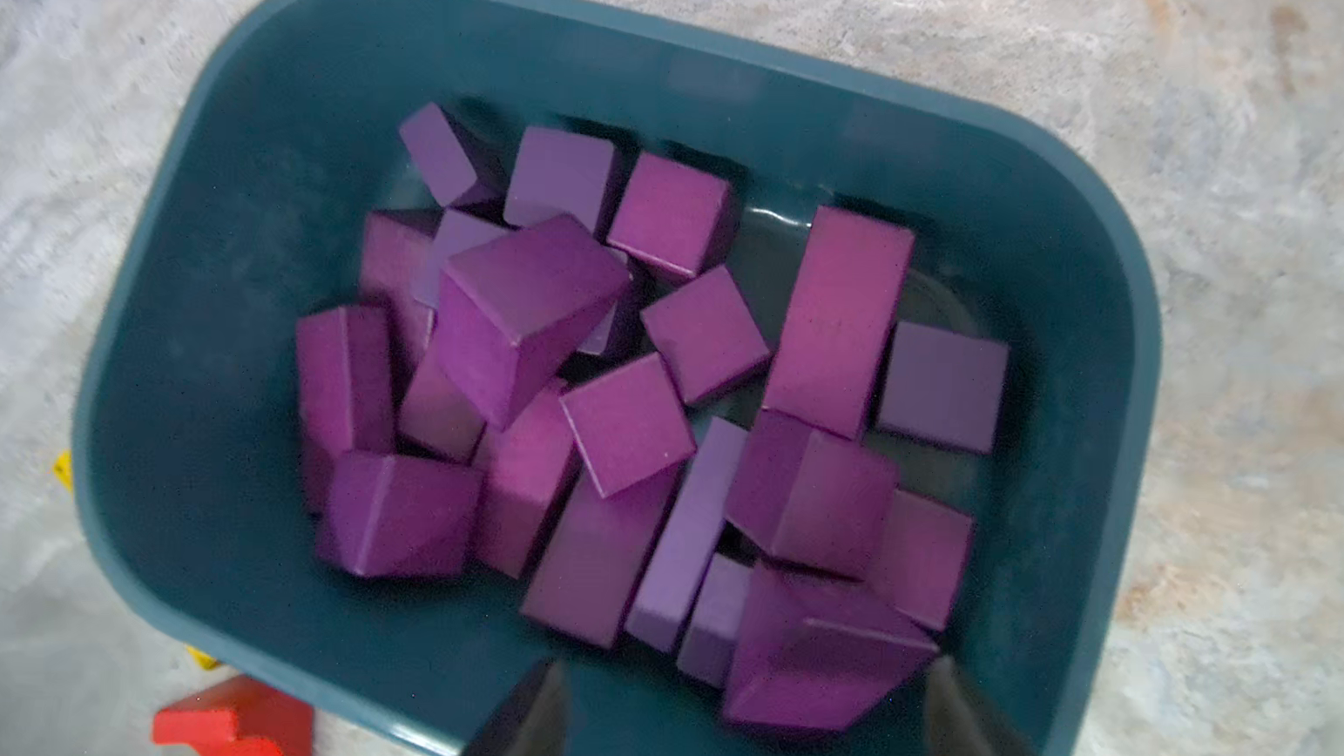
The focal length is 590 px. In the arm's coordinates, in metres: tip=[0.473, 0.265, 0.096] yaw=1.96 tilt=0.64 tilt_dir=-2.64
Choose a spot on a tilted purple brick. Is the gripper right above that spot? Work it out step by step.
Tilted purple brick: pixel (820, 648)
Where the gripper would land: (775, 627)
Offset right in the image ≈ 0.009 m
Offset up in the image ≈ -0.001 m
Image right, in the arm's axes = (cos(yaw), sin(yaw)) = (cos(1.96), sin(1.96)) = (-0.379, 0.925)
Image up, in the arm's axes = (-sin(yaw), cos(yaw)) = (-0.925, -0.379)
Move = offset right × image right + offset up × image up = 0.009 × (-0.379, 0.925) + (-0.001) × (-0.925, -0.379) = (-0.002, 0.009) m
New position = tip + move = (0.473, 0.265) + (-0.002, 0.009) = (0.471, 0.274) m
Length of the move = √((-0.002)² + 0.009²) = 0.009 m
Lined up (within 0.02 m)? 0.009 < 0.02, so yes
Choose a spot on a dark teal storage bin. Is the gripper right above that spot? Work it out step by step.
Dark teal storage bin: pixel (232, 286)
Where the gripper would land: (775, 627)
Offset right in the image ≈ -0.144 m
Offset up in the image ≈ 0.075 m
Image right, in the arm's axes = (cos(yaw), sin(yaw)) = (cos(1.96), sin(1.96)) = (-0.379, 0.925)
Image up, in the arm's axes = (-sin(yaw), cos(yaw)) = (-0.925, -0.379)
Move = offset right × image right + offset up × image up = -0.144 × (-0.379, 0.925) + 0.075 × (-0.925, -0.379) = (-0.015, -0.162) m
New position = tip + move = (0.473, 0.265) + (-0.015, -0.162) = (0.458, 0.103) m
Length of the move = √((-0.015)² + (-0.162)²) = 0.163 m
Lined up (within 0.02 m)? 0.163 ≥ 0.02, so no
